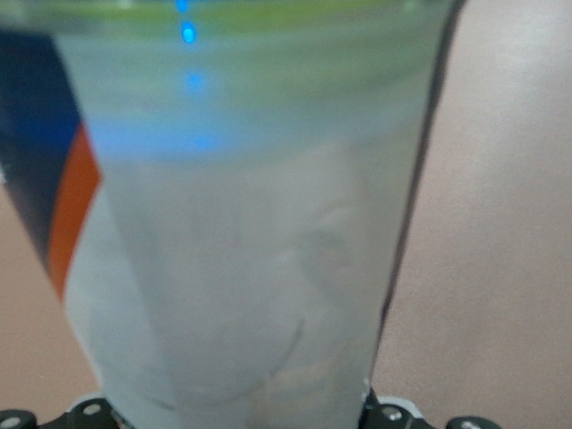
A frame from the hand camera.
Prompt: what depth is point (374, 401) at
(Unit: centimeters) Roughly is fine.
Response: 12 cm

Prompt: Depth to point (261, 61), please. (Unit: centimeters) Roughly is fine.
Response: 7 cm

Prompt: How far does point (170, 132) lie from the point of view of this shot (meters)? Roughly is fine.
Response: 0.06 m

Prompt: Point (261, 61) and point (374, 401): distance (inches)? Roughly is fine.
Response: 4 in

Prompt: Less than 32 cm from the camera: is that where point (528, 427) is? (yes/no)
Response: yes

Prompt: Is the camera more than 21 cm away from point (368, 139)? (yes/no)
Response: no

